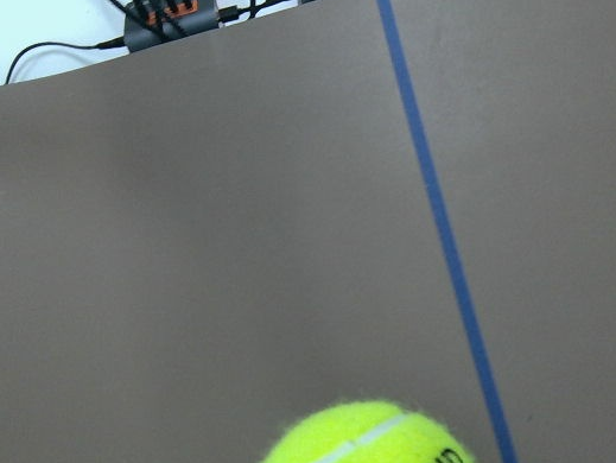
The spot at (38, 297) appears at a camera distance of 42.9 cm.
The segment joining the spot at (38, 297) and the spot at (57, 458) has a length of 12.2 cm.
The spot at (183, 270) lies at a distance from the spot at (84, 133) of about 14.0 cm.
